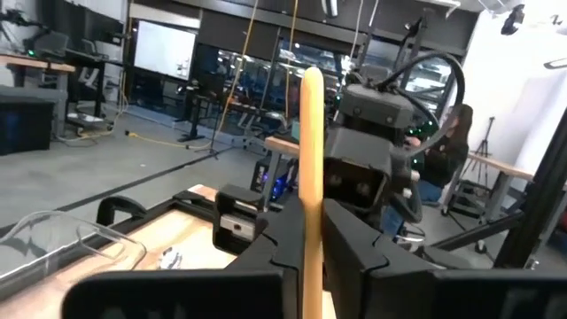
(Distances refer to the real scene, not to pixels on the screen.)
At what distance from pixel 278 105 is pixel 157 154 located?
1.996 meters

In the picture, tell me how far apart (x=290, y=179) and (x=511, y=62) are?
389.7cm

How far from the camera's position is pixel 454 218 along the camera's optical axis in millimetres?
4037

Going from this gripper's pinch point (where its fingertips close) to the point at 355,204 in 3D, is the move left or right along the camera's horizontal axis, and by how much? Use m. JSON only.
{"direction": "right", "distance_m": 0.039}

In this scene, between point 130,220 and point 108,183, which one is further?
point 108,183

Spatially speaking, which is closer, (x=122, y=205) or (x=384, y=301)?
(x=384, y=301)

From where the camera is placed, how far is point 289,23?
4419 mm

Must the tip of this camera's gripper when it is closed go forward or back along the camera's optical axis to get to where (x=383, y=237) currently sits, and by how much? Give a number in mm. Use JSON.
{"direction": "back", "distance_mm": 36}

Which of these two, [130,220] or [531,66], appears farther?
[531,66]

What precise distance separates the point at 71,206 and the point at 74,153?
3.887ft

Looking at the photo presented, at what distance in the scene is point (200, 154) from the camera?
4012mm

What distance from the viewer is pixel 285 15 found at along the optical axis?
4.405 m

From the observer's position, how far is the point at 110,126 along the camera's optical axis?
3815 mm

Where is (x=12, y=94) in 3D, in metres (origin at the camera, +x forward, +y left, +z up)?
(2.571, 2.476, 0.615)

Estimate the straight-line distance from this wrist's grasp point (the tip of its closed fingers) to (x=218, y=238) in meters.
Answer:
0.145

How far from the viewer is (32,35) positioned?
9.574 ft

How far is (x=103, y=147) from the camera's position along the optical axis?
3.329 meters

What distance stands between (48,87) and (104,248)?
348.6 centimetres

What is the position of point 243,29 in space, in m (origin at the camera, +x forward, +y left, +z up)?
(4.494, 0.681, 2.086)

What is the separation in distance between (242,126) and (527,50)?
440.9cm

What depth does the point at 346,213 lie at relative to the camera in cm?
9.2

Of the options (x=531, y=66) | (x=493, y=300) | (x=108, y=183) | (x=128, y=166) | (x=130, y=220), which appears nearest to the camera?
(x=493, y=300)

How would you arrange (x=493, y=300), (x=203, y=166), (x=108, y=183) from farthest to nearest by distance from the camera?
(x=203, y=166), (x=108, y=183), (x=493, y=300)

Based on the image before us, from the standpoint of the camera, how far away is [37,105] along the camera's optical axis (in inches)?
103.55

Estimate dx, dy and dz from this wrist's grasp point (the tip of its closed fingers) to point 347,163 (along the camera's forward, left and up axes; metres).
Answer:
(0.077, -0.030, 0.018)

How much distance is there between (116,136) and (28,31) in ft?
4.593

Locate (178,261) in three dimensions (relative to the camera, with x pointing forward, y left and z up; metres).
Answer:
(0.498, 0.188, -0.174)
